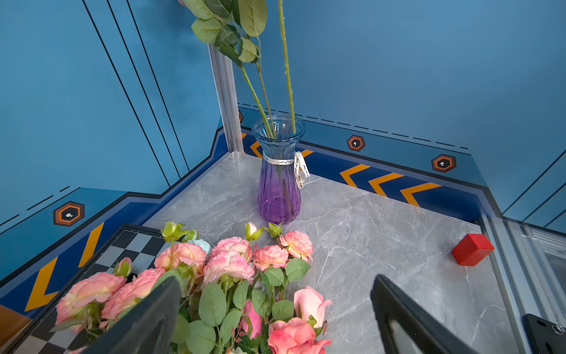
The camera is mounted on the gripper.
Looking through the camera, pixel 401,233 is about 45.1 cm away.
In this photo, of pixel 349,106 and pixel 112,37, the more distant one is pixel 349,106.
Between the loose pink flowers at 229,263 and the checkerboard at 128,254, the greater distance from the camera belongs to the checkerboard.
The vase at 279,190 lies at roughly 41.8 cm from the camera.
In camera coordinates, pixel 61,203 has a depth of 35.7 cm.
